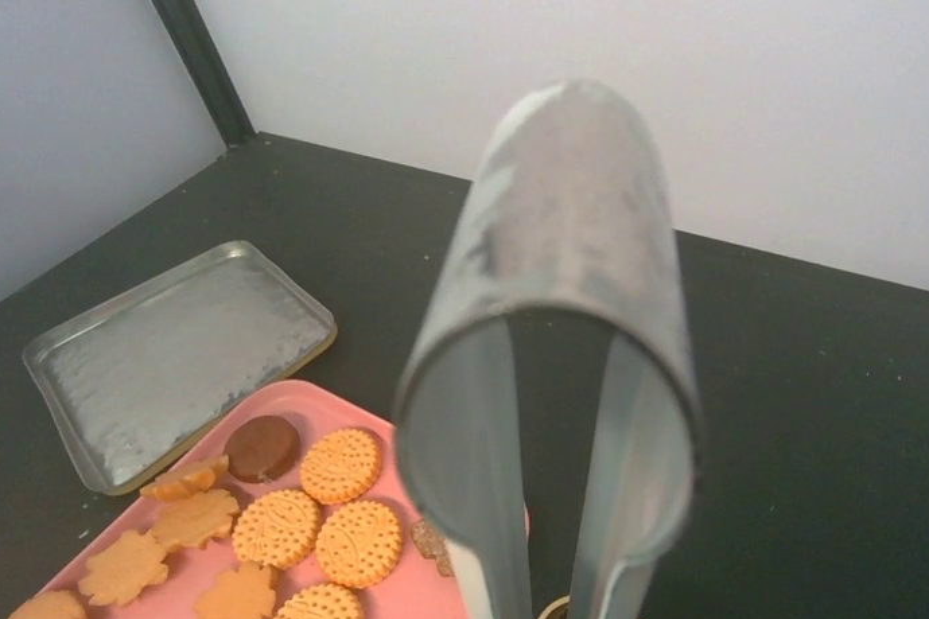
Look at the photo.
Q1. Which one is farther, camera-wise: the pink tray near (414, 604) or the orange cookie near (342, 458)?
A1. orange cookie

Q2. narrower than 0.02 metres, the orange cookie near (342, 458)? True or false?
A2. false

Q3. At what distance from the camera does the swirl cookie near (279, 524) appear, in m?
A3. 0.326

